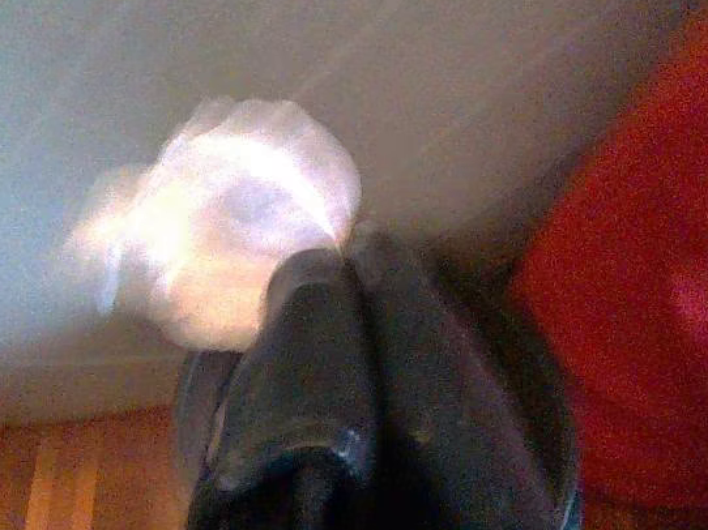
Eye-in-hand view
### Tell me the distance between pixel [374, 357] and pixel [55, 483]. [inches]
29.7 inches

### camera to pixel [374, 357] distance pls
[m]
0.062 meters

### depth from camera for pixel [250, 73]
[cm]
29.8 centimeters

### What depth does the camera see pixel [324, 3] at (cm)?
27.5 centimeters

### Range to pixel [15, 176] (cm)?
33.4 centimeters

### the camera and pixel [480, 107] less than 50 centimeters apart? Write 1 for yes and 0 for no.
1

